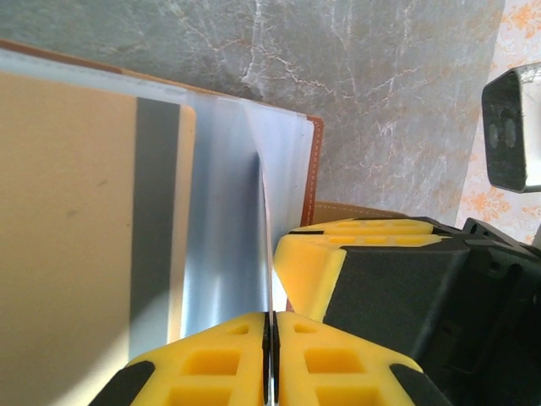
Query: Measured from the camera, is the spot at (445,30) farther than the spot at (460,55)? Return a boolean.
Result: False
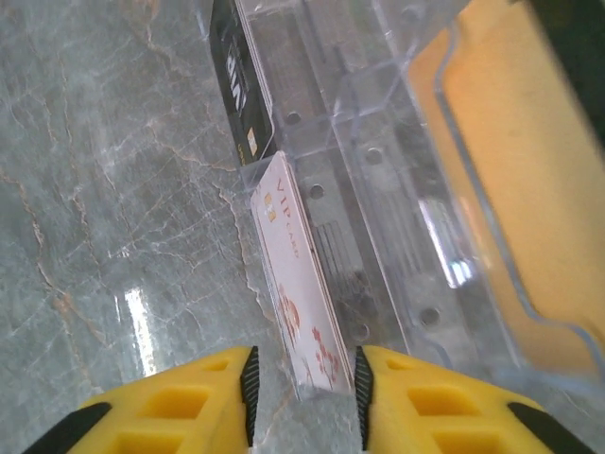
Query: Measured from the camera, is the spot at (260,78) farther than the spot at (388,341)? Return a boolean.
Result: False
